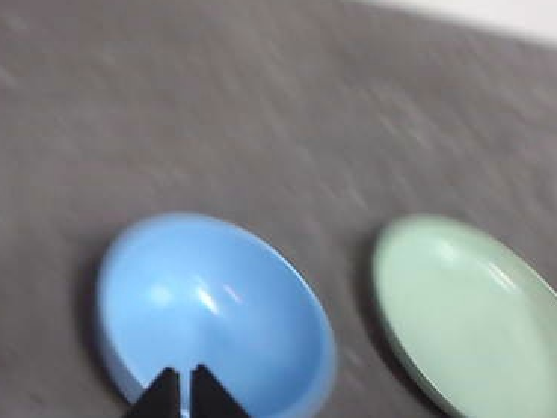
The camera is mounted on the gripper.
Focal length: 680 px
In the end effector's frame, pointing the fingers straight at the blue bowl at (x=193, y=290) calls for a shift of 0.4 cm to the right and 11.5 cm down.
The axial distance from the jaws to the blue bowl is 27.3 cm.
